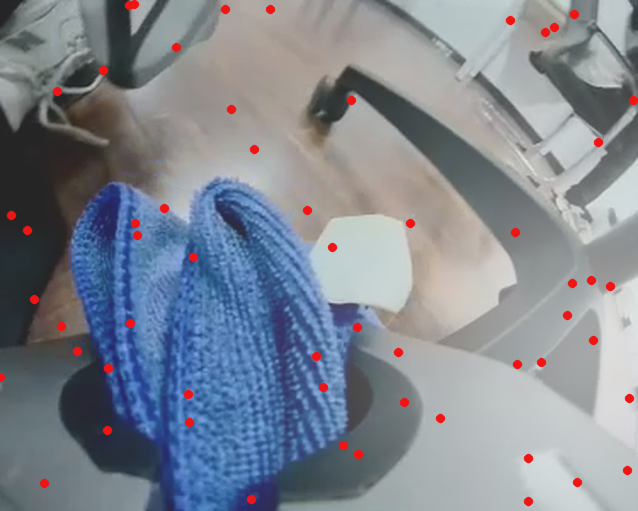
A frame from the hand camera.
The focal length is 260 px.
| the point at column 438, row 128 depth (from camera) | 25 centimeters |
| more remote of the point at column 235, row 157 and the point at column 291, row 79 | the point at column 291, row 79 |
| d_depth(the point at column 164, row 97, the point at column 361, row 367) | 14 centimeters |
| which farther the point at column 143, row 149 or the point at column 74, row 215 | the point at column 143, row 149 |
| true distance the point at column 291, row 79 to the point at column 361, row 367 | 44 centimeters |
